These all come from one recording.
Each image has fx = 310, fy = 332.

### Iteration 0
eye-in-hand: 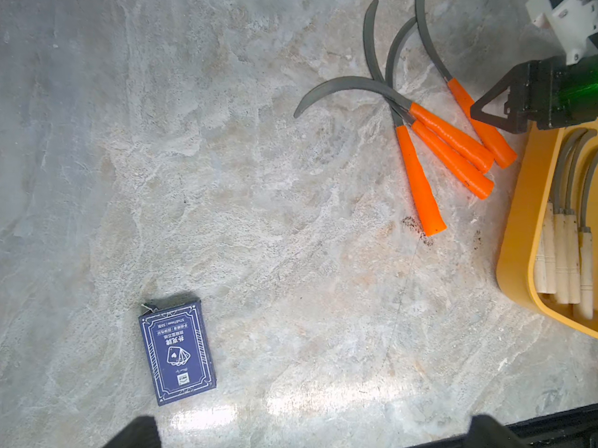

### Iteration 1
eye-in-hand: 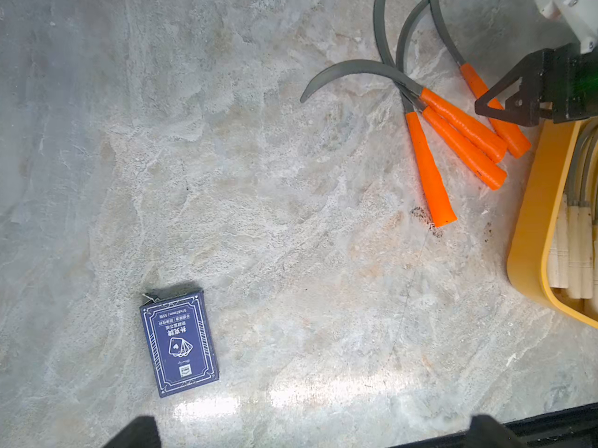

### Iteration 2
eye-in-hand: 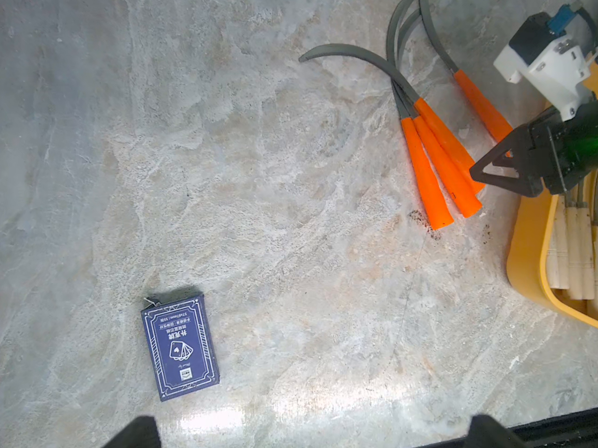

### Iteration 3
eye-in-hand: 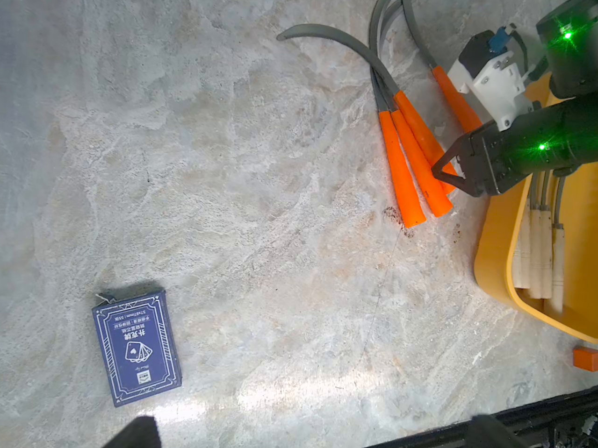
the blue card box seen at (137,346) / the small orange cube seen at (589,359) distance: 67.9 cm
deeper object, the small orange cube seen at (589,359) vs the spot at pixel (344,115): the small orange cube seen at (589,359)
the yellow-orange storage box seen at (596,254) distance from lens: 49.7 cm
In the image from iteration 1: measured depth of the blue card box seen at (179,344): 32.1 cm
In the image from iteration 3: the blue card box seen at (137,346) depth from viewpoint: 29.8 cm
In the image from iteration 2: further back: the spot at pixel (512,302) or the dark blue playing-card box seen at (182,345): the spot at pixel (512,302)
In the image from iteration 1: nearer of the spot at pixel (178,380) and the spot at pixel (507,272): the spot at pixel (178,380)
